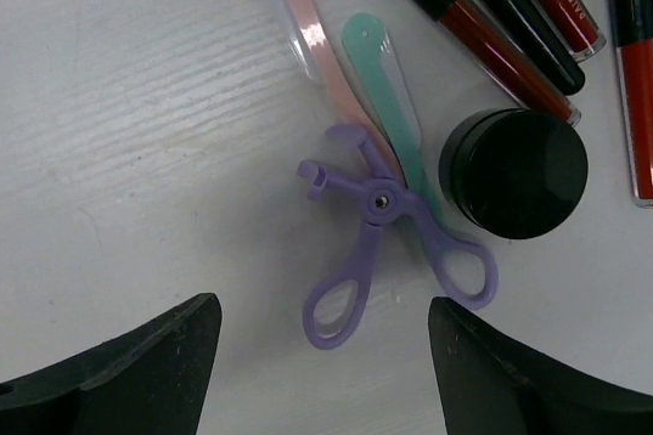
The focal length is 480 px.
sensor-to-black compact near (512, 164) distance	15.9 cm
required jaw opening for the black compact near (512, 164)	5.1 cm
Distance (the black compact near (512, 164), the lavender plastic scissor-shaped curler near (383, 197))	4.7 cm
